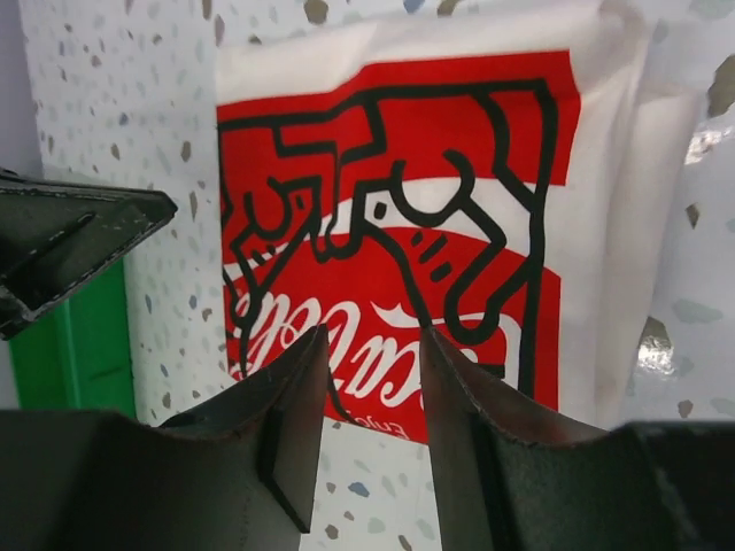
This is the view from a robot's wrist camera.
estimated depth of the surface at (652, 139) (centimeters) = 17.2
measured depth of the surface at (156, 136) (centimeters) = 40.0
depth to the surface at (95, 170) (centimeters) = 48.6
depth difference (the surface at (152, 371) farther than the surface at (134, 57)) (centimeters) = 10.1
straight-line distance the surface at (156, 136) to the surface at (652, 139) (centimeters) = 38.6
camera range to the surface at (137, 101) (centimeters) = 40.8
